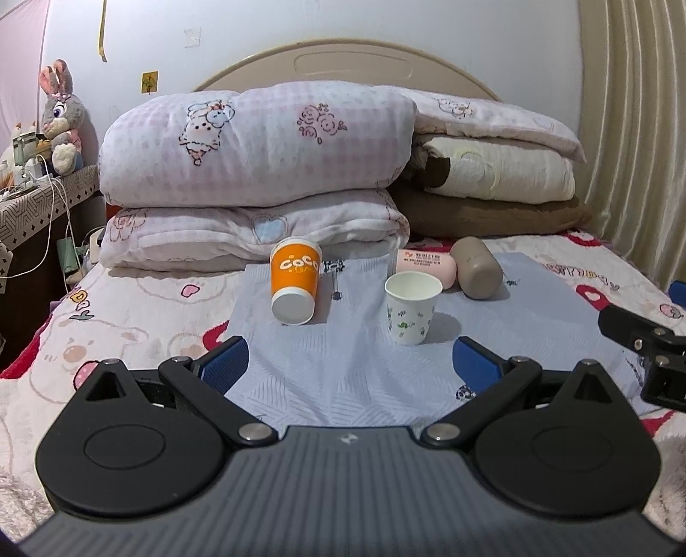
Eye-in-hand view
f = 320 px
The spot at pixel (390, 479) from the spot at pixel (552, 338), distance? Measure in centimeters. Leave out the unit.
Answer:
47.3
depth from camera for the spot at pixel (306, 285)
Measure in centimeters. Leave out the unit.
Answer:
44.0
Depth reading at the spot at pixel (552, 338)? Measure in centimeters. Leave out the unit.
Answer:
40.3
What's the camera depth reading for the spot at pixel (518, 61)? Measure in centimeters. Leave out the unit.
Answer:
97.7
Report the point-to-point distance between the spot at pixel (274, 326) and the spot at pixel (299, 204). Measure in centimeters. Leave out the unit.
Answer:
25.0
